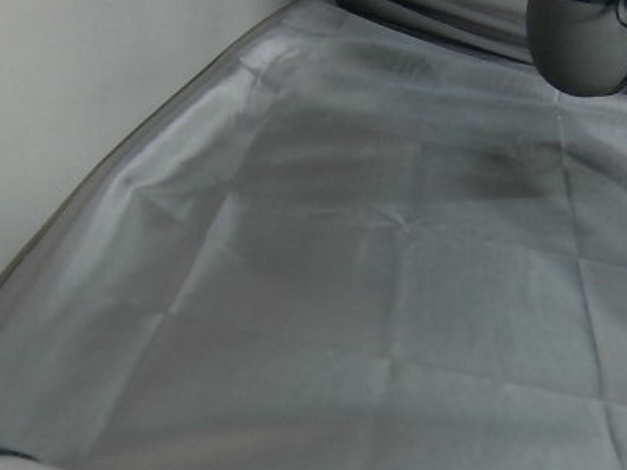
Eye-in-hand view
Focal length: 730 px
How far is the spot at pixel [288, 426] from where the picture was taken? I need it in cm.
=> 51.1 centimetres
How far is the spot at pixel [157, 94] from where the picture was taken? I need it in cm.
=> 75.8 centimetres
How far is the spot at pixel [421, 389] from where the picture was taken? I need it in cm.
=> 55.5 centimetres
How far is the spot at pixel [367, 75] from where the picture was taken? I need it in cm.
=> 103.3 centimetres
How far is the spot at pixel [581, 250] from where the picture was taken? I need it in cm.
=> 74.9 centimetres
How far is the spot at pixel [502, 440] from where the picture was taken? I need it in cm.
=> 52.5 centimetres
